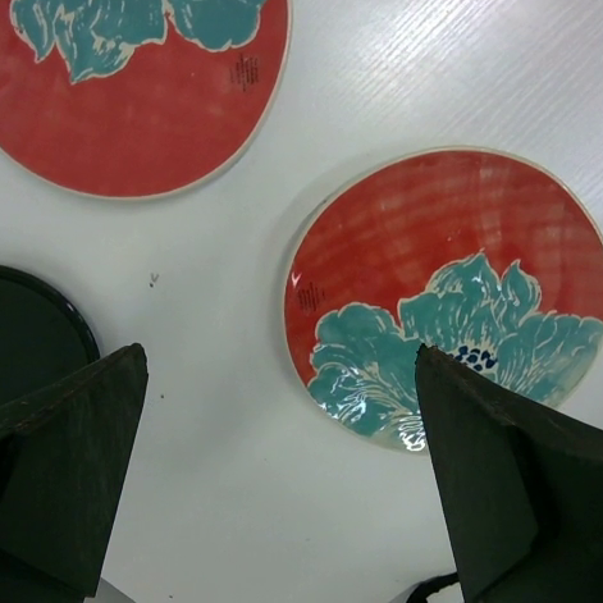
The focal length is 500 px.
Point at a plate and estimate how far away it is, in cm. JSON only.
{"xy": [457, 250], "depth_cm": 33.4}
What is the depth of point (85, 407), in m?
0.108
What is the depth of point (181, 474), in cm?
41.4
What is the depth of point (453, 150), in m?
0.298
